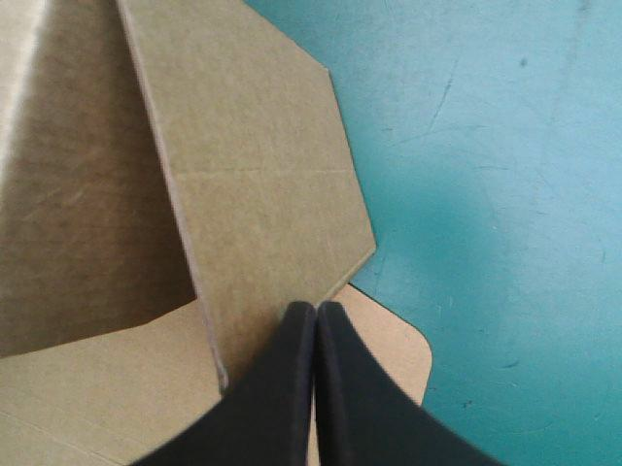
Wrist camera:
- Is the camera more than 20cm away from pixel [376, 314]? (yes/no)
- yes
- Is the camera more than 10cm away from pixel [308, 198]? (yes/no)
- yes
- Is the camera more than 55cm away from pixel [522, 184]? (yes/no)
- no
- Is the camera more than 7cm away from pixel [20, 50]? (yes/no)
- yes
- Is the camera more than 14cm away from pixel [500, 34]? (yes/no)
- yes
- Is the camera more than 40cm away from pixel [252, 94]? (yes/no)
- no
